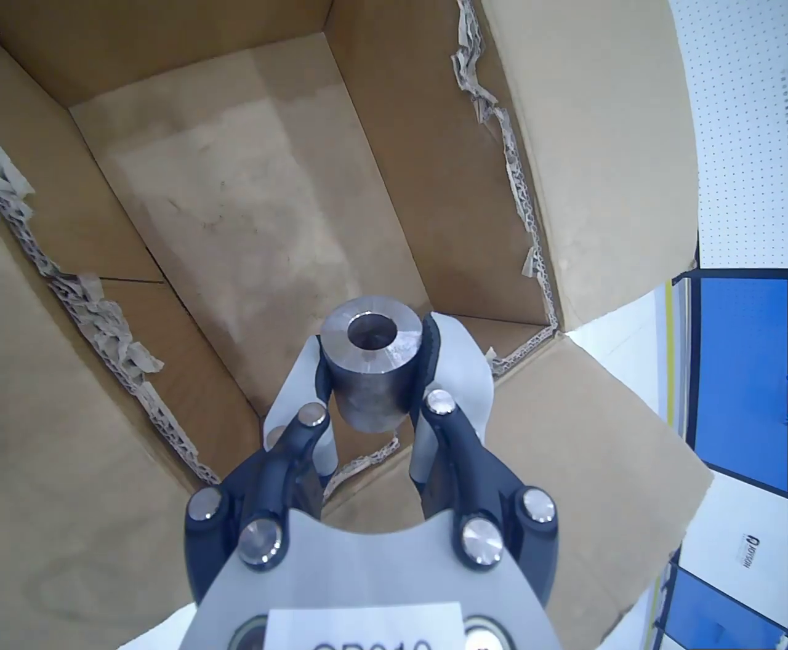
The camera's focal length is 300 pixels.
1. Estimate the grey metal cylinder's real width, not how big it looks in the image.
3.0 cm
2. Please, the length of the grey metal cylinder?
5.6 cm
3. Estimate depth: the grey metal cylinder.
12.3 cm
